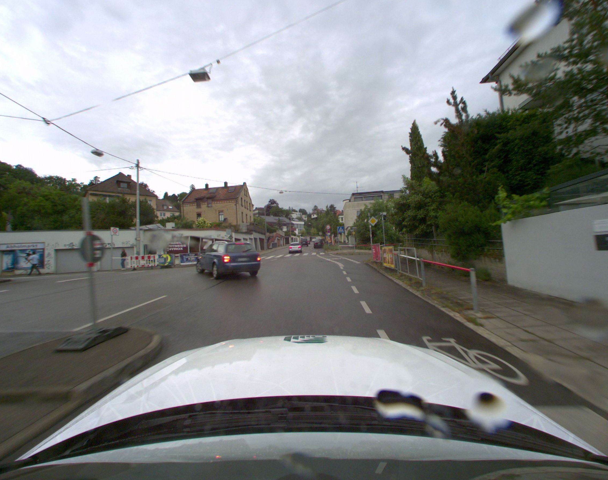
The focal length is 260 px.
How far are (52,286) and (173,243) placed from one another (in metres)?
16.4

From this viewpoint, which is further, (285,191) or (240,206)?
(240,206)

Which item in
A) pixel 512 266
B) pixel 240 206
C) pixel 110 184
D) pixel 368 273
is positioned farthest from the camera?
pixel 240 206

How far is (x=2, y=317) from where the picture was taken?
558cm

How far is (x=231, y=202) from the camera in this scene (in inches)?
2054

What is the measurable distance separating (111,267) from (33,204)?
36.0 ft

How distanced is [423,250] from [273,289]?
8.06 meters

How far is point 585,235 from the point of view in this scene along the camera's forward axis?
15.8 feet

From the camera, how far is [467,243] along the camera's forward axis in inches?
323

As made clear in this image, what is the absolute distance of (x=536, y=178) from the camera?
904 cm

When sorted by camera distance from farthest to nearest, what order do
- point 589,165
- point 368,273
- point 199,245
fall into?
1. point 199,245
2. point 368,273
3. point 589,165

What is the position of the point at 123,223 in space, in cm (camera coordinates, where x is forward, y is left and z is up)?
(2682, 1864, 171)

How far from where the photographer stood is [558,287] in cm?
546

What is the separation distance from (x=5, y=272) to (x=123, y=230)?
8.62 meters

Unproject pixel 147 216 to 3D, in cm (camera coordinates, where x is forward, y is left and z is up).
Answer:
(2916, 1758, 265)

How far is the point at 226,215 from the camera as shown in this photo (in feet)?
171

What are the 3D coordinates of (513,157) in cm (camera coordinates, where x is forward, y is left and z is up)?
(979, -781, 302)

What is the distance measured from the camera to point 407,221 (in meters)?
12.5

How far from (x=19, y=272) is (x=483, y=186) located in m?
31.3

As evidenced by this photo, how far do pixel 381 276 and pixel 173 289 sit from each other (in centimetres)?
750

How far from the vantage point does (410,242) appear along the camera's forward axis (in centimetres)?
1503

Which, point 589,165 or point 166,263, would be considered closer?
point 589,165

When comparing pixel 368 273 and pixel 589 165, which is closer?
pixel 589 165
